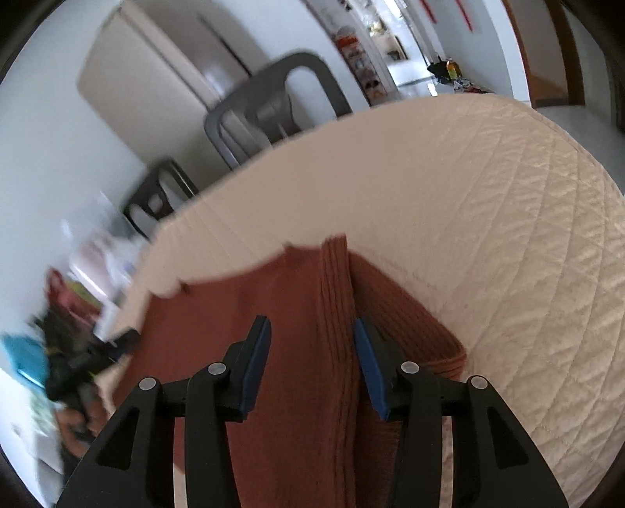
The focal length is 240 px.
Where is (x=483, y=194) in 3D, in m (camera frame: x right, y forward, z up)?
(0.136, 0.149, 0.053)

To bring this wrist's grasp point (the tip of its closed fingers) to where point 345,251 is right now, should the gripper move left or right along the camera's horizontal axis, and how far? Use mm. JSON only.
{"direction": "right", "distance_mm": 23}

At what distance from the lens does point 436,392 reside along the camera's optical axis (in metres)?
0.060

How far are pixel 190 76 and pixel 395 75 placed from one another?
2907mm

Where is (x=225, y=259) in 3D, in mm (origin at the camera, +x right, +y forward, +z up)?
(-108, 291, 3)

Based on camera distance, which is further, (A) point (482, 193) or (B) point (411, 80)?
(B) point (411, 80)

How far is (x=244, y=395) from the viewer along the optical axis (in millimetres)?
68

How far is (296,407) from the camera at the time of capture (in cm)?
12.3

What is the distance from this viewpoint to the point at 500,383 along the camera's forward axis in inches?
3.26

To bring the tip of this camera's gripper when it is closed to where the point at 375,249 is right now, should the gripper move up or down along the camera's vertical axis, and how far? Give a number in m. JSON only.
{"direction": "up", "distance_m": 0.046}

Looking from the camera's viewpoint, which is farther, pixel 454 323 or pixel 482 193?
pixel 482 193

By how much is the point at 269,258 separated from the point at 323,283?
101 mm

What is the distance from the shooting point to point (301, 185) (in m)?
0.293

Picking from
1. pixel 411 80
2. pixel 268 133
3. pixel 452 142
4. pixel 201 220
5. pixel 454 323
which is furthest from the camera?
pixel 411 80

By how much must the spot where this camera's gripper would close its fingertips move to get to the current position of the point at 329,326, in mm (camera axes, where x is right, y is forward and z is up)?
(10, 5, -1)

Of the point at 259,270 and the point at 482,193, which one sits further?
the point at 259,270

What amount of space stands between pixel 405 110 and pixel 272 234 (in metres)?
0.265

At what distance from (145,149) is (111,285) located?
78.7cm

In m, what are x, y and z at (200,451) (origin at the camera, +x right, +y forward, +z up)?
(-0.027, 0.041, -0.047)

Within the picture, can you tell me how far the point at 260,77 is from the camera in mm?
474

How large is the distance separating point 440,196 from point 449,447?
0.582 feet

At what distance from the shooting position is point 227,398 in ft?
0.215

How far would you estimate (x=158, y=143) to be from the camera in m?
0.888

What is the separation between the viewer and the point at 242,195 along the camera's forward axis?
0.386 meters

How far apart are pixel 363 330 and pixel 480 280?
0.278ft

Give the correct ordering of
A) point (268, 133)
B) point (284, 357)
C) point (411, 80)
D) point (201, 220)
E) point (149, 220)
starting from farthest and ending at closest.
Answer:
point (411, 80), point (149, 220), point (268, 133), point (201, 220), point (284, 357)

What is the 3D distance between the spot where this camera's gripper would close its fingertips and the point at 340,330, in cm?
1.6
